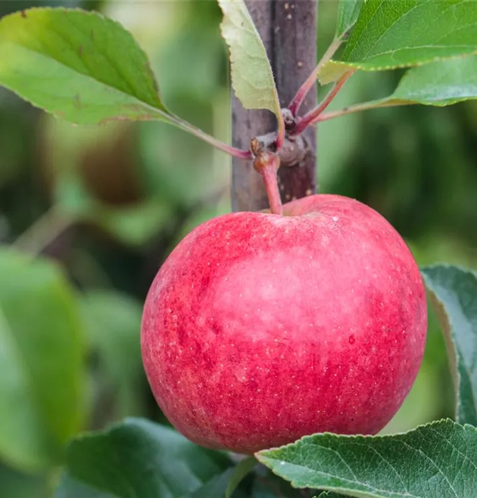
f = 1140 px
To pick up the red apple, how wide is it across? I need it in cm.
Approximately 7.5 cm.

